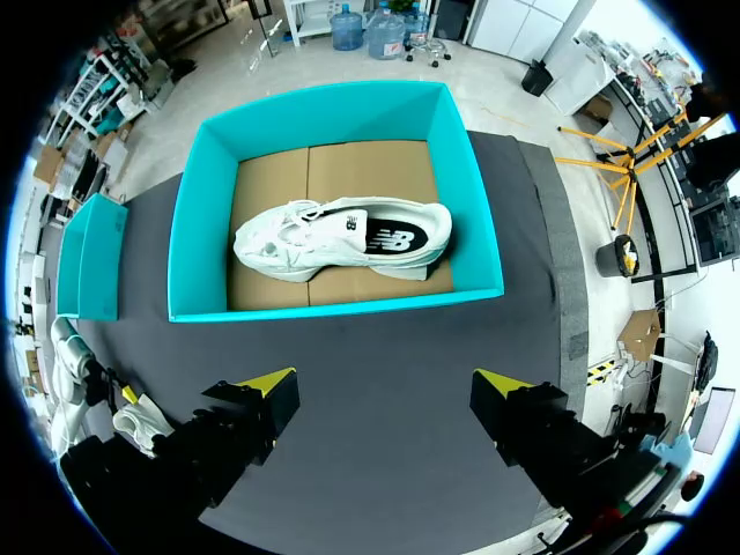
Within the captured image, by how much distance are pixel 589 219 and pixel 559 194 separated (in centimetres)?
138.8

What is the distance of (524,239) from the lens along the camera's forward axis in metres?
0.37

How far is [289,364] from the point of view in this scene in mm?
331

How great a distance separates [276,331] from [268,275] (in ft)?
0.28

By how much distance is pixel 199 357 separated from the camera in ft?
1.05

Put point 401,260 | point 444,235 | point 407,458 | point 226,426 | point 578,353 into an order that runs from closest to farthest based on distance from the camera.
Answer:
1. point 226,426
2. point 444,235
3. point 401,260
4. point 407,458
5. point 578,353

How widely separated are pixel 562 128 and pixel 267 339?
7.699 feet

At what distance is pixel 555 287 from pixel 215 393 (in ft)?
1.57

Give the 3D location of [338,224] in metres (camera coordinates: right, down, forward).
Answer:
(-0.052, -0.065, 0.255)

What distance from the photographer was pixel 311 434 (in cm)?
32.1

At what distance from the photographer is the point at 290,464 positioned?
12.23 inches

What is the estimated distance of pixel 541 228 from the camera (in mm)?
377

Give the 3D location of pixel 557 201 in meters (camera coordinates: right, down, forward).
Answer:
(0.355, -0.172, 0.389)

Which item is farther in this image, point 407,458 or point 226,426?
point 407,458

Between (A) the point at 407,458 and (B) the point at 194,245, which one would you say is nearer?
(B) the point at 194,245

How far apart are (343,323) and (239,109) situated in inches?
14.06

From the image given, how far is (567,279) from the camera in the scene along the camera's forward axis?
1.218ft

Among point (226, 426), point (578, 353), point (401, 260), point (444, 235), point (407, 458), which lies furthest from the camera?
point (578, 353)

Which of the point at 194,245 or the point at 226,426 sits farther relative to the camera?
the point at 194,245

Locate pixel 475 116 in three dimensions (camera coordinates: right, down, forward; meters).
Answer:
(0.610, -1.148, 1.281)

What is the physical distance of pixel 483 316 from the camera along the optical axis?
13.93 inches

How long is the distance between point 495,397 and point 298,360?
0.31 meters

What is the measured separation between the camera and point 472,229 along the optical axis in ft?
0.86
